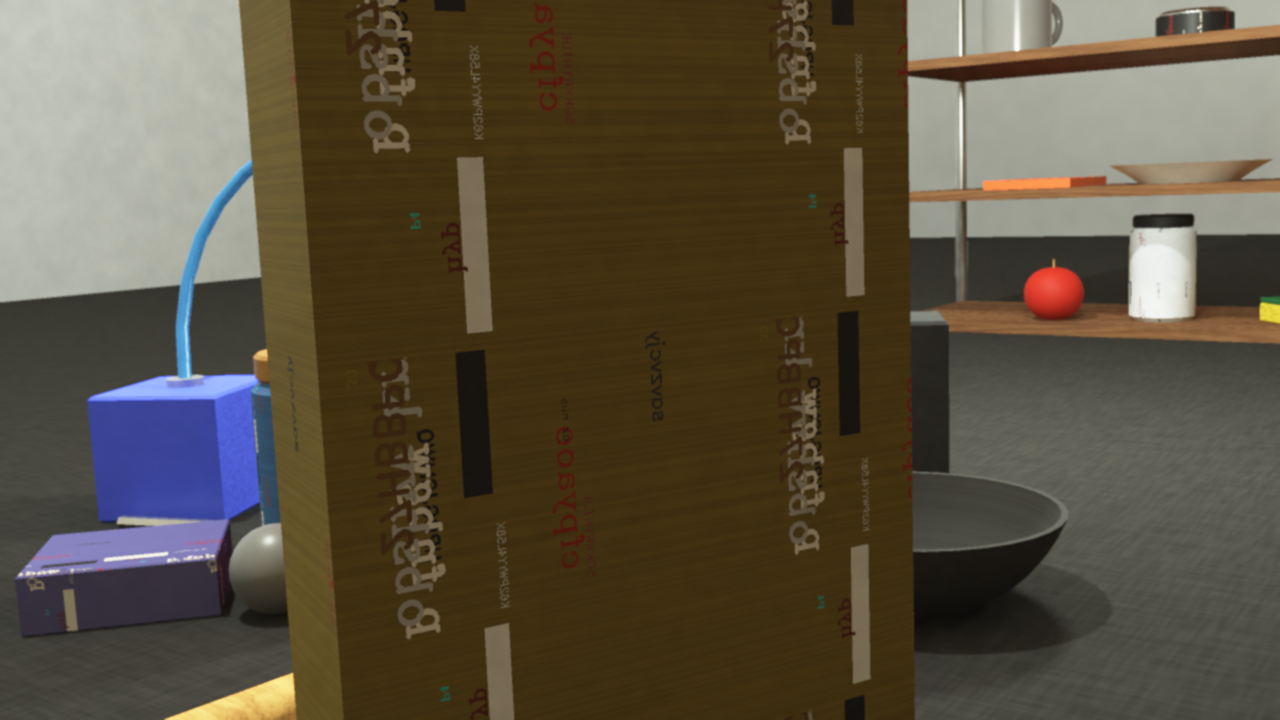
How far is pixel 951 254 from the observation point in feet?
10.31

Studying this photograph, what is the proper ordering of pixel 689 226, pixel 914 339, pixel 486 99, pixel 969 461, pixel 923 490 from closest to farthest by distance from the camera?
pixel 486 99 → pixel 689 226 → pixel 923 490 → pixel 914 339 → pixel 969 461

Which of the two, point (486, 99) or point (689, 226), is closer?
point (486, 99)

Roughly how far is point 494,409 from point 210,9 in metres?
3.18

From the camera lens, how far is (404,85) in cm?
31.2

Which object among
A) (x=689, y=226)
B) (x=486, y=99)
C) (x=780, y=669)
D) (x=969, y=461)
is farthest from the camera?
(x=969, y=461)

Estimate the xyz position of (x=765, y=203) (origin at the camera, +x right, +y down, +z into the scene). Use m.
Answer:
(0.037, -0.046, 0.368)

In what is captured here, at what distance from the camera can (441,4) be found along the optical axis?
1.031ft

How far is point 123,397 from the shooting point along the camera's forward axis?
2.543 ft

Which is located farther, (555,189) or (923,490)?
(923,490)

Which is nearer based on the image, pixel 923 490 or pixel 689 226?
pixel 689 226

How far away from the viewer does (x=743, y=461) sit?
1.226ft

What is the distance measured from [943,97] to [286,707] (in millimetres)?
3826

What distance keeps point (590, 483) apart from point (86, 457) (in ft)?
2.56

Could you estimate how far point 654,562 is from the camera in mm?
362

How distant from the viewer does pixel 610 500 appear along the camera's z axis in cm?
35.2

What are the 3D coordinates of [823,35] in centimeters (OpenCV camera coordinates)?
(5.4, -9.6, 37.3)

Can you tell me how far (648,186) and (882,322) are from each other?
0.310ft

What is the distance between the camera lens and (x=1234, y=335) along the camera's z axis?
1.39 m

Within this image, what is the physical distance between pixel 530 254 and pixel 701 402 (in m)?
0.07

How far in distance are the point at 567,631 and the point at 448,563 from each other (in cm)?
4.2

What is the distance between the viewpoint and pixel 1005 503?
619 mm

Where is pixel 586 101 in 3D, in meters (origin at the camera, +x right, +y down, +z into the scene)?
(-0.014, -0.069, 0.337)
